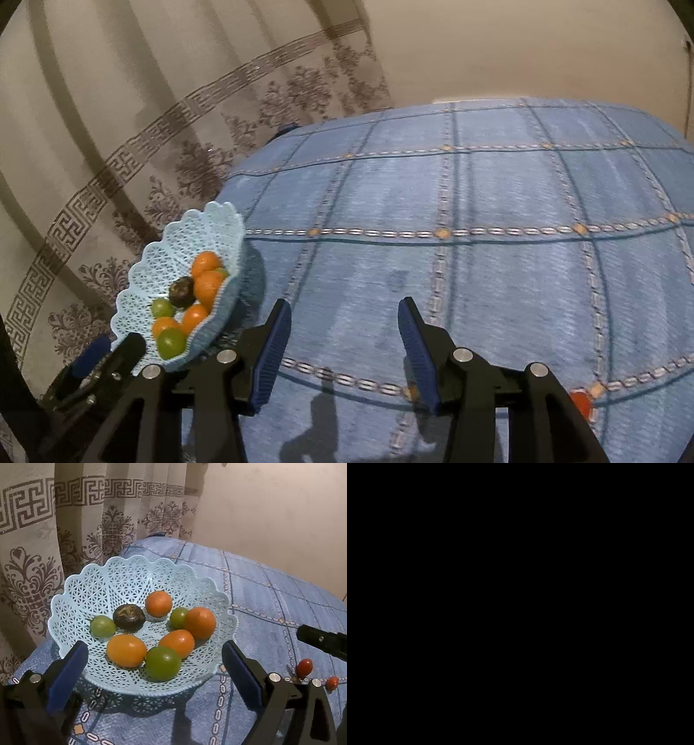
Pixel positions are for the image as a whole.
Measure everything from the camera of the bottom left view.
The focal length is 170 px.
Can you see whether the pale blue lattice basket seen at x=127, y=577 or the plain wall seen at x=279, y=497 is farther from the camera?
Between the pale blue lattice basket seen at x=127, y=577 and the plain wall seen at x=279, y=497, the object deeper in the scene is the plain wall.

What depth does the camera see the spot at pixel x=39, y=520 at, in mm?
The depth of the spot at pixel x=39, y=520 is 124 mm.

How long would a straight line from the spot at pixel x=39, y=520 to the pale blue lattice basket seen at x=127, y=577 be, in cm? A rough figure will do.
The distance from the spot at pixel x=39, y=520 to the pale blue lattice basket seen at x=127, y=577 is 16 cm.

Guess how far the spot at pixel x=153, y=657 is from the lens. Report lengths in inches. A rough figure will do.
From the lens, the spot at pixel x=153, y=657 is about 6 in away.

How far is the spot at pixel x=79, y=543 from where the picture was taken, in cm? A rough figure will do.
Seen from the camera, the spot at pixel x=79, y=543 lies at a depth of 24 cm.

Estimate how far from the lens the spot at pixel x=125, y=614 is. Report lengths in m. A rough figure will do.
The camera is separated from the spot at pixel x=125, y=614 by 0.21 m.

